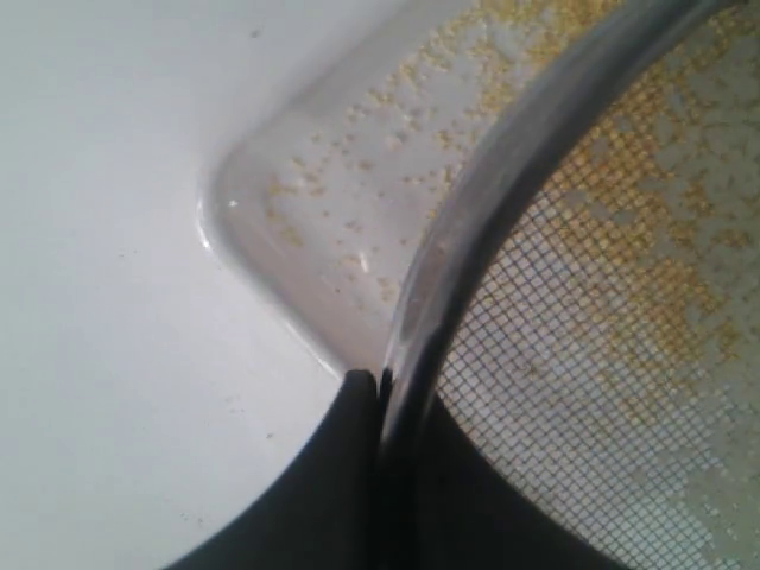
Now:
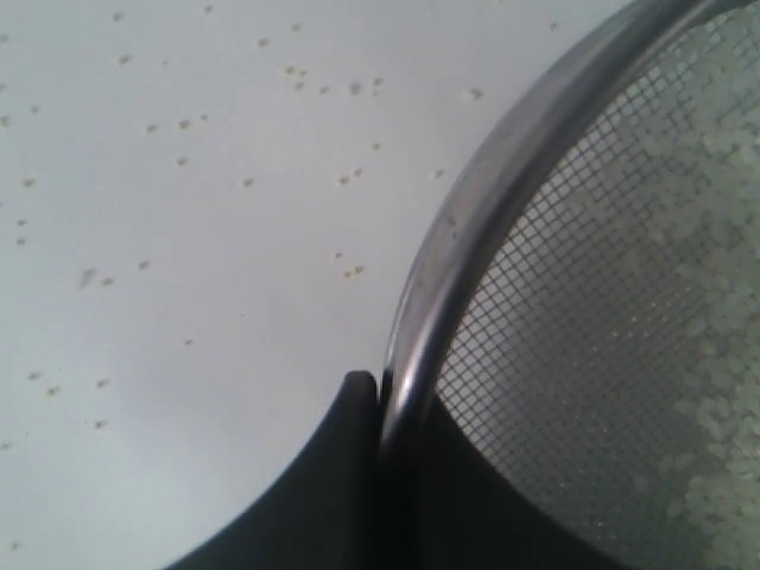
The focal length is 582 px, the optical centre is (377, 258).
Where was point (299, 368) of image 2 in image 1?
out of view
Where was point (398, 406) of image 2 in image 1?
moved
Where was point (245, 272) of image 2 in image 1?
out of view
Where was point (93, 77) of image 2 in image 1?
out of view
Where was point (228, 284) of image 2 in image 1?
out of view
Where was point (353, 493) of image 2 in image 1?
on the gripper
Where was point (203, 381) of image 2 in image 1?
out of view
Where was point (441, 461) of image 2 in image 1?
on the gripper
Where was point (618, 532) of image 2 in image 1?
out of view
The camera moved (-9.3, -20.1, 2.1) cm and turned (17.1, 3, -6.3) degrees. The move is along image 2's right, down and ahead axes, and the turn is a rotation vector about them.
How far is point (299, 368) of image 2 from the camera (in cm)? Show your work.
Match in image 1: out of view, so can't triangulate
Depth by eye ~ 15.2 cm
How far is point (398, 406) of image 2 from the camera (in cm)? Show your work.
Match in image 1: it moved, so can't triangulate
Depth by eye ~ 9.2 cm
